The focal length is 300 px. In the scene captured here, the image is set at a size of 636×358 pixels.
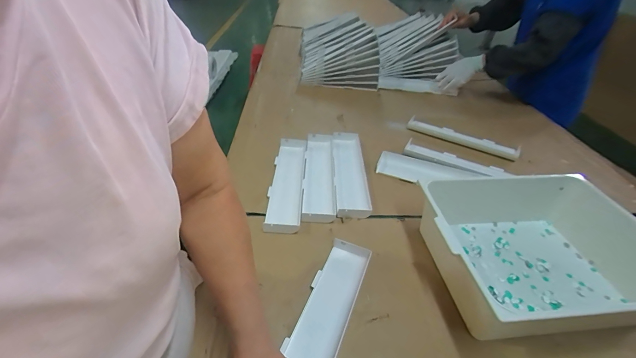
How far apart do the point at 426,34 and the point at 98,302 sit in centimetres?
146.0

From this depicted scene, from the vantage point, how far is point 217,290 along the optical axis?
1.156ft

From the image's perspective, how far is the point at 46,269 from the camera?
14.9 centimetres

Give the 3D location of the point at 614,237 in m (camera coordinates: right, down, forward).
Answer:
(0.566, 0.111, 0.565)

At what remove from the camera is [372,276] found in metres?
0.539

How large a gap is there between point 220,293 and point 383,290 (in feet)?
0.952

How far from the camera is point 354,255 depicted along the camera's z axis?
1.838 feet

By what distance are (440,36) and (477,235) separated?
3.165ft

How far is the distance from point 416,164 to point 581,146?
0.548 meters

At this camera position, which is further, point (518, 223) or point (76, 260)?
point (518, 223)

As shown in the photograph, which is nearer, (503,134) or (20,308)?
(20,308)

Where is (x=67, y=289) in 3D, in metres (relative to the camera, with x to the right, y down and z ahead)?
(-0.135, 0.060, 0.159)

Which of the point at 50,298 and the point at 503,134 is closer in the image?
the point at 50,298

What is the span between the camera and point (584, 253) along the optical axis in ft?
1.997

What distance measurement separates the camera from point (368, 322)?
18.68 inches

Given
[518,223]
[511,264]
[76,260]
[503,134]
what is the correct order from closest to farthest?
[76,260] < [511,264] < [518,223] < [503,134]

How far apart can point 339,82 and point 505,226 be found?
81.2 centimetres

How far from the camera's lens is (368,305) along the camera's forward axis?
494 millimetres

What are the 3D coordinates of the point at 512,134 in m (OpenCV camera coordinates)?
(0.680, -0.154, 1.033)

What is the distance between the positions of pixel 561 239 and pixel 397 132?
0.521 meters

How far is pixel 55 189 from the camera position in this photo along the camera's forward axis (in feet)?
0.485

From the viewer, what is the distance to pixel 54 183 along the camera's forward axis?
0.147 m

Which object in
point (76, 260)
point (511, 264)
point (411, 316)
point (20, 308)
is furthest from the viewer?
point (511, 264)
